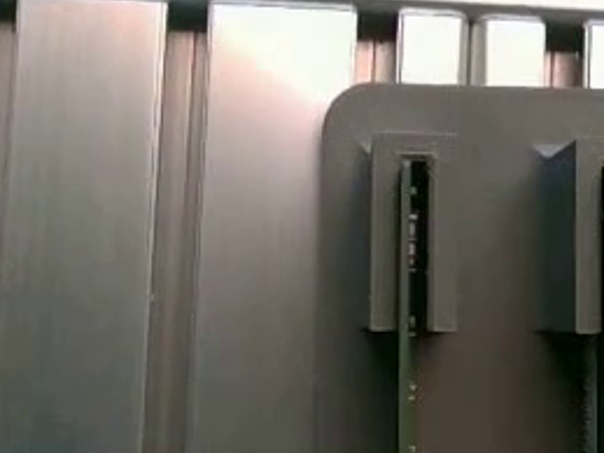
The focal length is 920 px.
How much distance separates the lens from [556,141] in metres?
0.18

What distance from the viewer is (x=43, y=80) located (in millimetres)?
197

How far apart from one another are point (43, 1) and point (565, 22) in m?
0.11

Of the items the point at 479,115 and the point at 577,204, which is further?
the point at 479,115

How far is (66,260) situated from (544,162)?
100 mm

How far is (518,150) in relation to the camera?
0.18 m

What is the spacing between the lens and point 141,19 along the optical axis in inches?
7.75

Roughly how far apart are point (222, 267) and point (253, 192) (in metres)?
0.02

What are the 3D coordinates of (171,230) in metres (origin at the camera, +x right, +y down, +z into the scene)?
(-0.027, 0.001, 0.193)

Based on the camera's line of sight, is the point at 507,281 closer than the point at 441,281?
No

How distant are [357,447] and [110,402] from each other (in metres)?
0.05

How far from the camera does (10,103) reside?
19.7cm

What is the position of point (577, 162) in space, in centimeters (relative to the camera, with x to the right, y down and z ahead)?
(4.9, -1.1, 16.2)

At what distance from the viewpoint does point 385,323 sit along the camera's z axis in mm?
160

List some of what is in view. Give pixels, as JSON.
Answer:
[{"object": "ram", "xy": [413, 400]}]

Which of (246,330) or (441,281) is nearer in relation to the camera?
(441,281)

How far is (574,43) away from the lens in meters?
0.20

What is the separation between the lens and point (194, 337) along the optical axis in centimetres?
18.9
